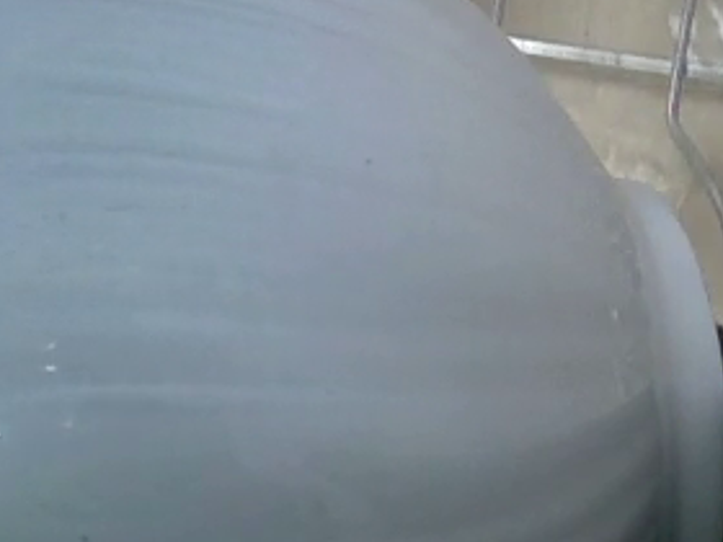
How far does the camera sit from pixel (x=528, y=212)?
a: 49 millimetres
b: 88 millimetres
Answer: b
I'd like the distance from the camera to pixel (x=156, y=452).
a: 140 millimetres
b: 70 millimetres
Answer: b
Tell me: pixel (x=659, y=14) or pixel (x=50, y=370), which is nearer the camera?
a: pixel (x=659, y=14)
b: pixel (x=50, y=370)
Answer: b
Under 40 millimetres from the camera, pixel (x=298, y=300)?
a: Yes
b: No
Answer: b
